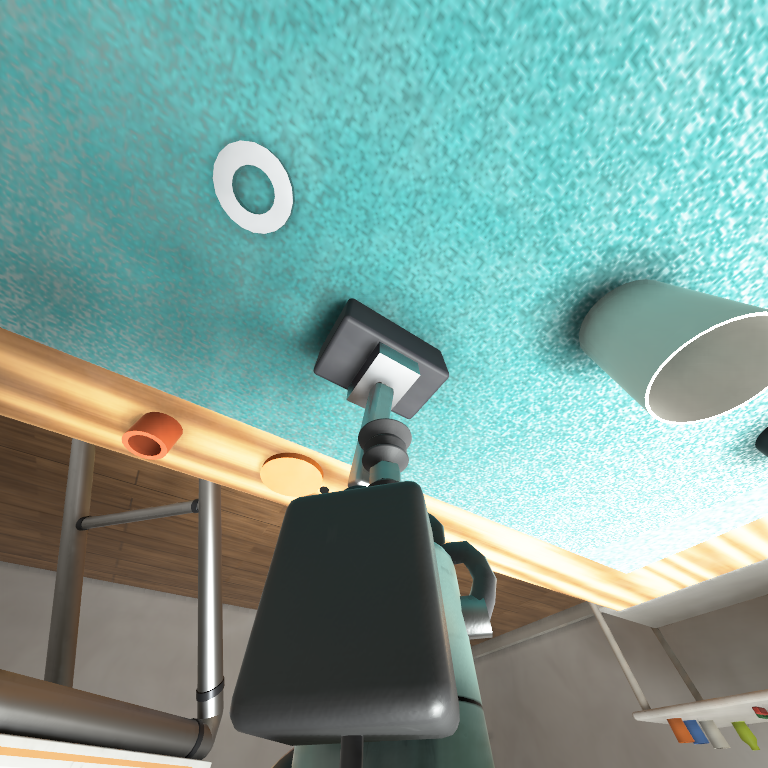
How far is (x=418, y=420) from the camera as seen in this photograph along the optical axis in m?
0.321

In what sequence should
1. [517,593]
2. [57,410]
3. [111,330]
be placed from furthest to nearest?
[517,593]
[57,410]
[111,330]

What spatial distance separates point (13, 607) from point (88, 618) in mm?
426

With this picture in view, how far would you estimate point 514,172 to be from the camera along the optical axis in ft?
0.640

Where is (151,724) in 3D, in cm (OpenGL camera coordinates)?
(-41.4, -60.7, -51.1)

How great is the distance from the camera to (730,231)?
21.8 cm

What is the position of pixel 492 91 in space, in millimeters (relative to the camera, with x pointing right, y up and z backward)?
(65, 176, -172)

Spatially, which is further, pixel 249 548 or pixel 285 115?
pixel 249 548

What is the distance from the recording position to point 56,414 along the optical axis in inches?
12.53

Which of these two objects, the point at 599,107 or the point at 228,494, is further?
the point at 228,494

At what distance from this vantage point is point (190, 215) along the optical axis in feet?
0.677

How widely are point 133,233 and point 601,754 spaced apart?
3957 mm

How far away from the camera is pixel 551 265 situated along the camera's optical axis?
0.753ft

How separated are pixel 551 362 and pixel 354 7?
11.21 inches

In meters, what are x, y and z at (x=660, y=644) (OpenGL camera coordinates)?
(2.082, -1.961, -2.159)

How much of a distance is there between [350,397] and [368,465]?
4.31 inches

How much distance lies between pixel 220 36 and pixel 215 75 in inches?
0.67

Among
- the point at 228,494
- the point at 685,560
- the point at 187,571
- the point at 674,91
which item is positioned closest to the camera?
the point at 674,91

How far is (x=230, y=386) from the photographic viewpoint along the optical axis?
0.954ft

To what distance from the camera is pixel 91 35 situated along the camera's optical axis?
0.158 meters

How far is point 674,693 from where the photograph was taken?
2007 mm

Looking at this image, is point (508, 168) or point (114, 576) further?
point (114, 576)

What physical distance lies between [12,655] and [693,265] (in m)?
3.490
